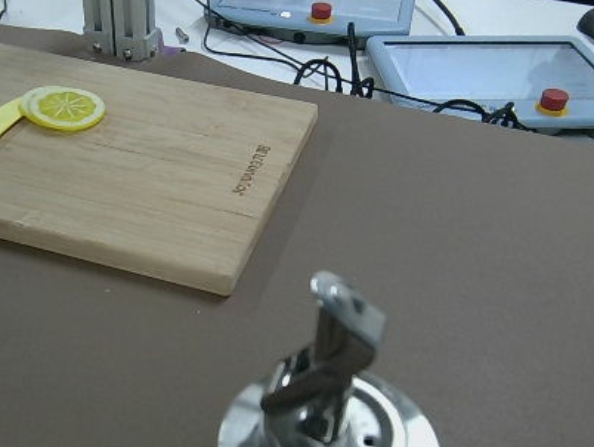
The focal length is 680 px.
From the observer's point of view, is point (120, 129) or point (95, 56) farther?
point (95, 56)

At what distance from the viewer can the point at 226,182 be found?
493 millimetres

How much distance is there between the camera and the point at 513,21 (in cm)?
111.8

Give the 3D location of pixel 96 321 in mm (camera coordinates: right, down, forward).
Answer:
(-119, 58, 395)

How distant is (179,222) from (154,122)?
135 millimetres

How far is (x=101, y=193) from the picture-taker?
1.541 ft

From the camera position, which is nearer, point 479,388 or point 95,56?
point 479,388

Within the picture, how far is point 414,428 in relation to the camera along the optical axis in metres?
0.157

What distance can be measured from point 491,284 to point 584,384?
0.086 metres

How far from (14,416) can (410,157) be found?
0.369m

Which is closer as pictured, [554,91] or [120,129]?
[120,129]

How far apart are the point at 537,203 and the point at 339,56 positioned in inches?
19.46

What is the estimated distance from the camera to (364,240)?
48.2 centimetres

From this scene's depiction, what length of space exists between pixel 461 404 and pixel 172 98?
1.160 feet

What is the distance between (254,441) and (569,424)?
10.91 inches

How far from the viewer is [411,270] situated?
462mm

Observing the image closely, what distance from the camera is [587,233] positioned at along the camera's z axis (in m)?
0.513

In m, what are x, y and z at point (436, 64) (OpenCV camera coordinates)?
(0.176, -0.202, 0.906)

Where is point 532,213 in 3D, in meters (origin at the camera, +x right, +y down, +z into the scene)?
(0.174, -0.006, 0.526)

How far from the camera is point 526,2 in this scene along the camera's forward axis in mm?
1195

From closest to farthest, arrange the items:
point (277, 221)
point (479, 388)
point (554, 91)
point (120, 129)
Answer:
1. point (479, 388)
2. point (277, 221)
3. point (120, 129)
4. point (554, 91)

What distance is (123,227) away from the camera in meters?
0.443

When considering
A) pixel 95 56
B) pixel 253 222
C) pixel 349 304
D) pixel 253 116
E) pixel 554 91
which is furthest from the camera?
pixel 554 91
